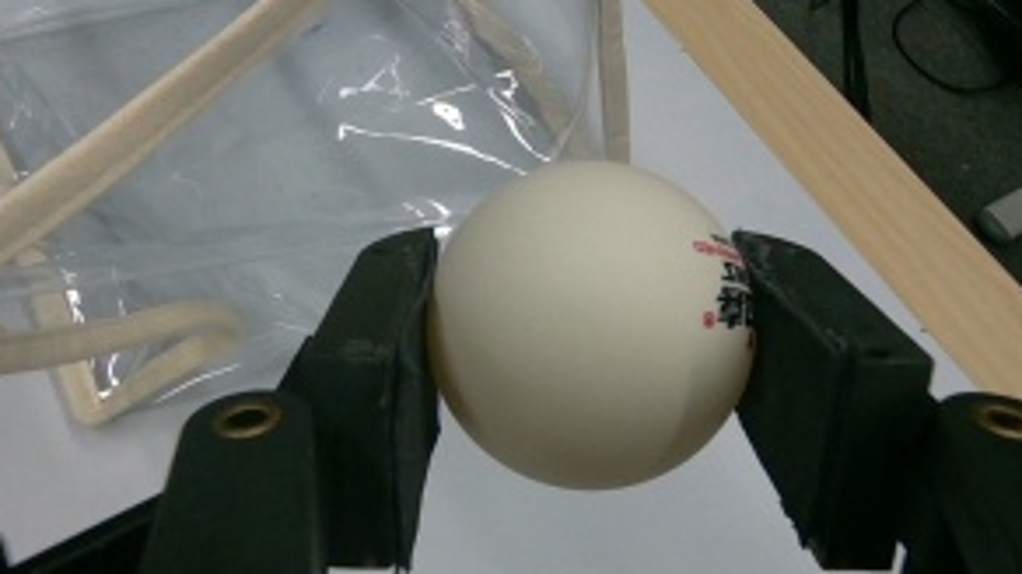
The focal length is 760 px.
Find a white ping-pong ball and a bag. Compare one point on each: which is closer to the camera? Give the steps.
White ping-pong ball: at (589, 334), depth ≈ 8.2 cm
Bag: at (246, 54), depth ≈ 15.8 cm
Comparison: 8.2 < 15.8
Answer: white ping-pong ball
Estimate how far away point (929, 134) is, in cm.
137.6
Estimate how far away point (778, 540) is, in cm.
30.3
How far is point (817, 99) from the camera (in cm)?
46.7
